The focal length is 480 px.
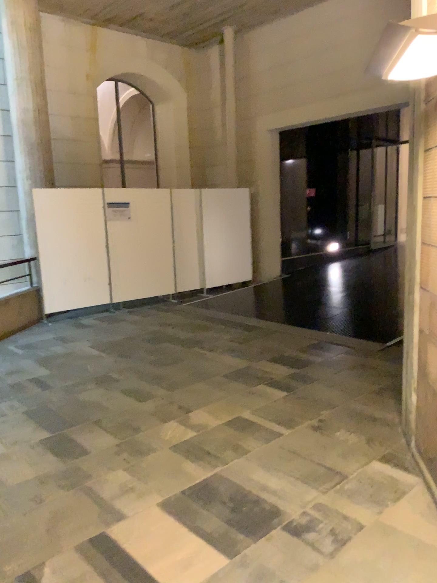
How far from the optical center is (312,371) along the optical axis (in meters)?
4.55

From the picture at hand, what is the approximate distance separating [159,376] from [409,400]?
2368mm

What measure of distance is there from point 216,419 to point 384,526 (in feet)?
4.98

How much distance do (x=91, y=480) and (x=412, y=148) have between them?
2781 millimetres

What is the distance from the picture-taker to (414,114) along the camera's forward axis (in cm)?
296

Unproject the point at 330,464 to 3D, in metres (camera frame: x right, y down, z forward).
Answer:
(0.67, 1.06, 2.93)

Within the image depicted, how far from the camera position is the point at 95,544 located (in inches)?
90.8

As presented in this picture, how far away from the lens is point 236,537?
7.58 feet

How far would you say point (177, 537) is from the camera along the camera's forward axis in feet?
7.63

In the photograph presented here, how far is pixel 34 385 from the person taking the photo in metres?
4.42

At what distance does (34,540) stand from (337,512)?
1.51m

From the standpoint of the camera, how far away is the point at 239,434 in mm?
3354

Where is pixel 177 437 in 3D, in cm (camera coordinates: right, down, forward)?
(-29, 103, 336)

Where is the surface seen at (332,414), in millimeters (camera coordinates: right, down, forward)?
(843, 931, 3602)

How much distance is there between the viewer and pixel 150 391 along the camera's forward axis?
13.8 ft

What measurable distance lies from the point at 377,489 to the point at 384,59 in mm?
2159

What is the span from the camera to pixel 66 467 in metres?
3.02
